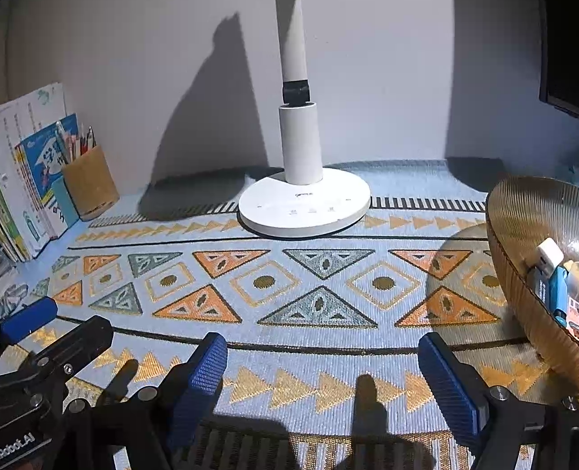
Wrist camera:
I'd like the distance from the camera to the spot at <320, 257>. Measure in millimetres.
249 mm.
The patterned mat at pixel <318, 302> vs the spot at <287, 113>, which is nearer the lens?
The patterned mat at pixel <318, 302>.
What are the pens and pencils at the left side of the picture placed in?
A tan holder
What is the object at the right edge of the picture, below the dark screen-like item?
A brown bowl or basket
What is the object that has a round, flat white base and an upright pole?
It is a white stand, possibly the lower part of a lamp.
